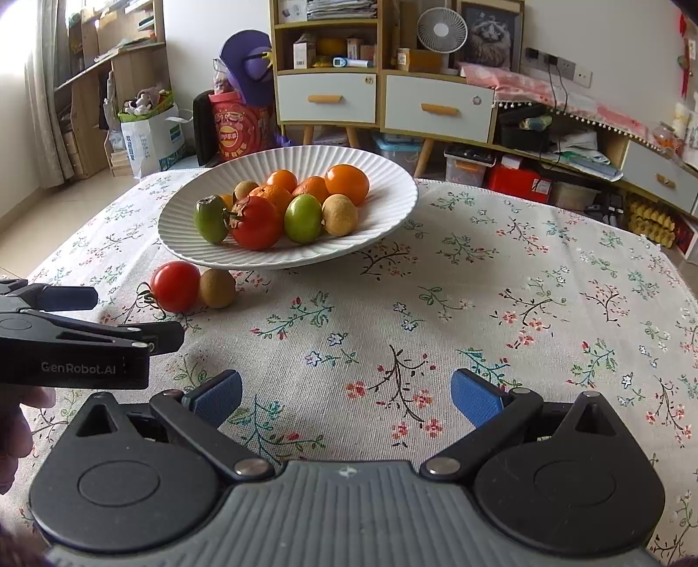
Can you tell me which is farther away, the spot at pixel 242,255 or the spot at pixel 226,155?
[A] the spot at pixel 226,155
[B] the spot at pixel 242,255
A
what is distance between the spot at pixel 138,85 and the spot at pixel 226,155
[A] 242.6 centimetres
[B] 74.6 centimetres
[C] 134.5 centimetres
B
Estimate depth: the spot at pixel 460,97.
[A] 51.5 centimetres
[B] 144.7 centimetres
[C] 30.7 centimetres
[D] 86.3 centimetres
D
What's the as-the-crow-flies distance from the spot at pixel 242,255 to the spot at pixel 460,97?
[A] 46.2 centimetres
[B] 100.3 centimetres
B
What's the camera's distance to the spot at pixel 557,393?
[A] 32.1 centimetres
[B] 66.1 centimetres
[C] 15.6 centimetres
C
